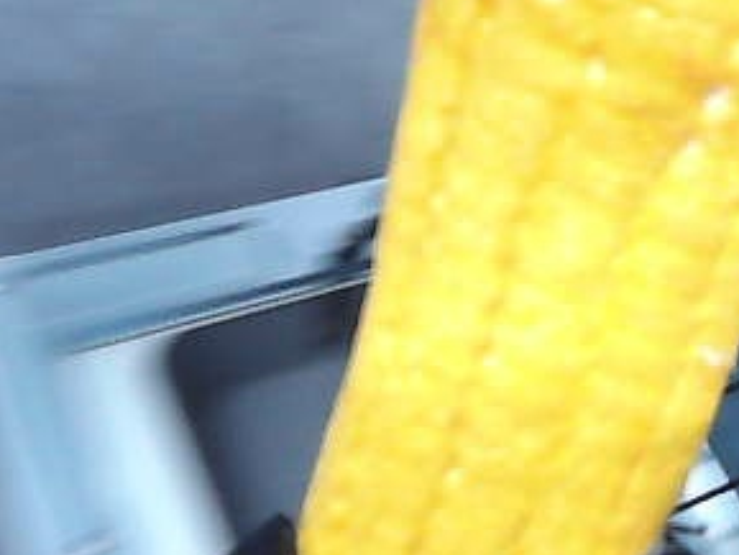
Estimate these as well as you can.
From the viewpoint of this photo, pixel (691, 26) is 90 millimetres away.
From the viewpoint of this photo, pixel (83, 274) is 364 millimetres away.
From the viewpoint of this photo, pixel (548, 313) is 98 millimetres away.
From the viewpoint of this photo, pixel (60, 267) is 363 millimetres away.
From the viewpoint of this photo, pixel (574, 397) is 99 millimetres away.
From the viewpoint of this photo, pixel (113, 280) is 365 millimetres away.
